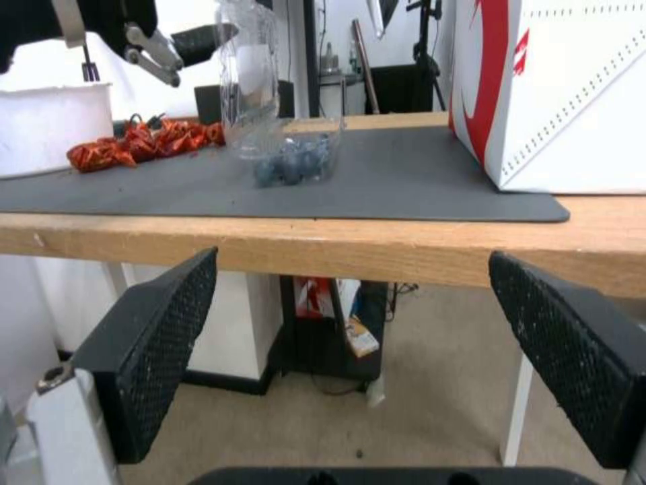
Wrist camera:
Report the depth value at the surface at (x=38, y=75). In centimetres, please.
101 centimetres
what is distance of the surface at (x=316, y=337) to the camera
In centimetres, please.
132 centimetres
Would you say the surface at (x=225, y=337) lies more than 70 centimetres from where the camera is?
yes
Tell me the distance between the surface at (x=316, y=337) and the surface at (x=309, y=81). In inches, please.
33 inches
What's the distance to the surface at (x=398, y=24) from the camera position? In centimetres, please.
254 centimetres
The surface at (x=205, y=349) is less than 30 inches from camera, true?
no
